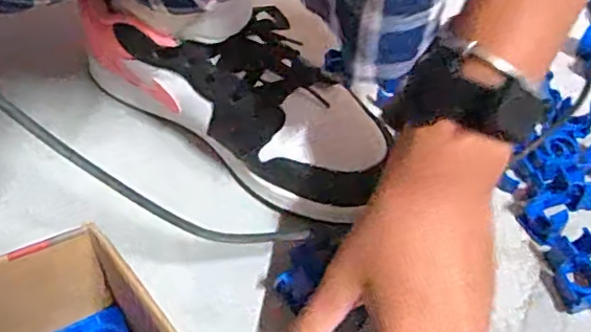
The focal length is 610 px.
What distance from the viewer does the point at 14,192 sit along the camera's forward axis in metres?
0.412

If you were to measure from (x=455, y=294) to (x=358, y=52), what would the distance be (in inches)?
4.60

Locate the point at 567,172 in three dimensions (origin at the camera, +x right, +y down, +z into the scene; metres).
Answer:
(0.190, 0.004, 0.417)

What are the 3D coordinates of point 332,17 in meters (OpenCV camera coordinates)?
(0.018, -0.070, 0.286)

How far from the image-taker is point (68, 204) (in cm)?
40.6

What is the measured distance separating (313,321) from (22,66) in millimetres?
295

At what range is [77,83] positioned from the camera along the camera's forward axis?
461 mm

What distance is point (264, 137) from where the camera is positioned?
0.380m

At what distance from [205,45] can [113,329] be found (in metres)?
0.168

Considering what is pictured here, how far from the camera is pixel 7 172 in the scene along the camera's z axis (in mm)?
420

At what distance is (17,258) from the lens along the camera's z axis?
0.798ft

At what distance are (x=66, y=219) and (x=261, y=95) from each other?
14.9cm

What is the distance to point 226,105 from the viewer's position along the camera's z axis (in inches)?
14.97

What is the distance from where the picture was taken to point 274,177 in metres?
0.391

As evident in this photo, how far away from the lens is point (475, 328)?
0.277 m

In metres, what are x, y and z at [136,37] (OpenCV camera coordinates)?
(-0.093, -0.076, 0.369)

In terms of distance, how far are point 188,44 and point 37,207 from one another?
0.481 ft

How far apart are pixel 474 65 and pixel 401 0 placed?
45 millimetres
